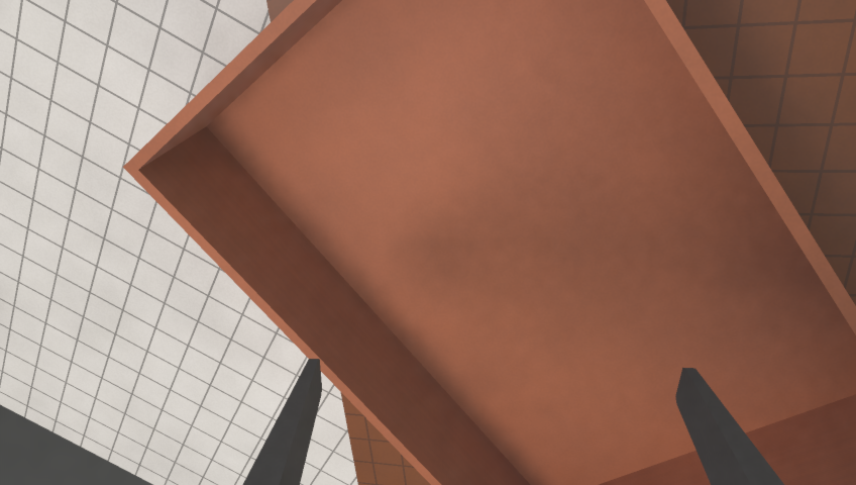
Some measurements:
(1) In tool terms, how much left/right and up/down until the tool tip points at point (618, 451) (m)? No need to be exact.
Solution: 0.06 m right, 0.08 m down
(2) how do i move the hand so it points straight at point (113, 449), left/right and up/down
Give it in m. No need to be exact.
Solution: 0.19 m left, 0.13 m down
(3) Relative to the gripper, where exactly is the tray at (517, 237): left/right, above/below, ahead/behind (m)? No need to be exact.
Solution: 0.01 m right, 0.02 m up, 0.05 m forward
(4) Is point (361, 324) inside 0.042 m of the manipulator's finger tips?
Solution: No
